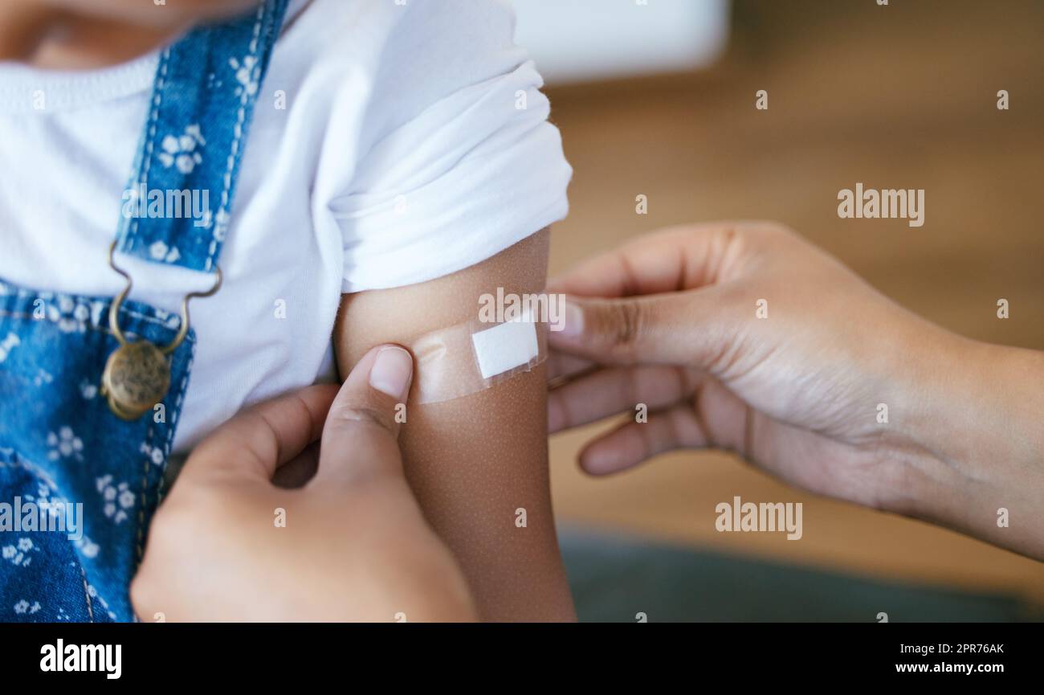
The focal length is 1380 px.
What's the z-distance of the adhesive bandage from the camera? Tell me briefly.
About 0.456 m.

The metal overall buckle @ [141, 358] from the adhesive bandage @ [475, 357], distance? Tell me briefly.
I get 0.108 m.

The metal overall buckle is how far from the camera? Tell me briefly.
Estimated at 0.409 m.

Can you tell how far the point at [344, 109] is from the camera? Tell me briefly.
Somewhere near 0.421 m.

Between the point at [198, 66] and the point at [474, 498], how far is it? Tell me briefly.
The distance is about 0.162 m.

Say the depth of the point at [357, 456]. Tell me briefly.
The camera is 0.417 m from the point at [357, 456].

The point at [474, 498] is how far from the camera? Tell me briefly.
It's roughly 0.455 m from the lens.

